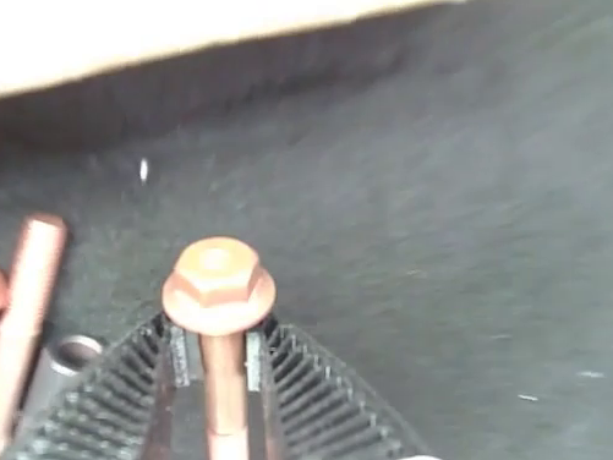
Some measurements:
Distance from the loose sleeve near [71, 357] to pixel [562, 262] (inches)?

5.2

For this image, determine the depth of the copper bolt near [217, 293]. (Unit: inches)

4.1

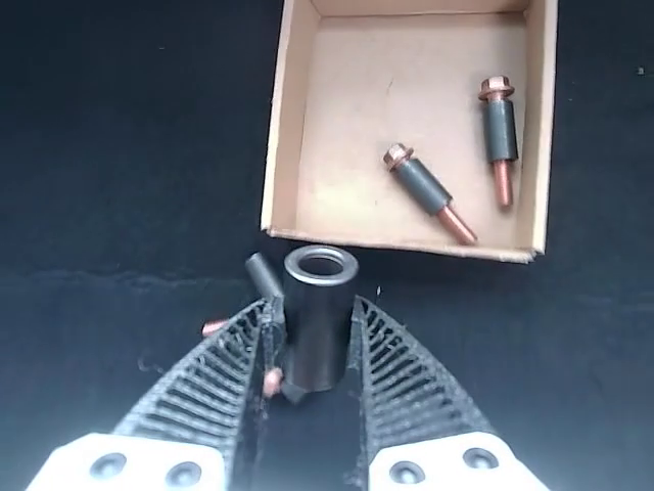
Distance from the held sleeve near [318, 342] to pixel [167, 299] (inches)?

9.5

For this image, determine the depth of pixel [419, 96]. (Unit: inches)

11.7

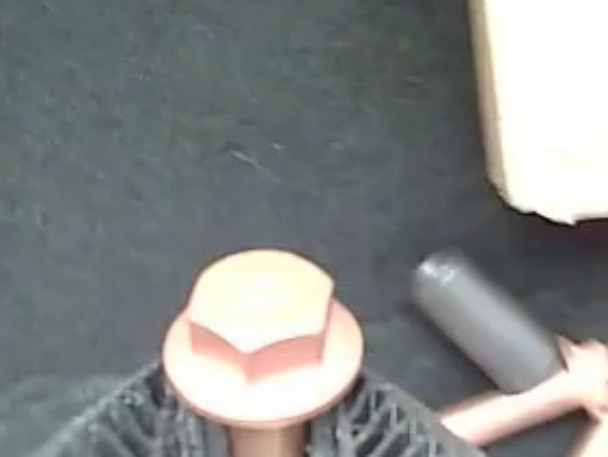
Distance from pixel [205, 227] to the copper bolt near [261, 384] (inches)?

4.3

For this image, determine the depth of the copper bolt near [261, 384]. (Unit: inches)

4.5

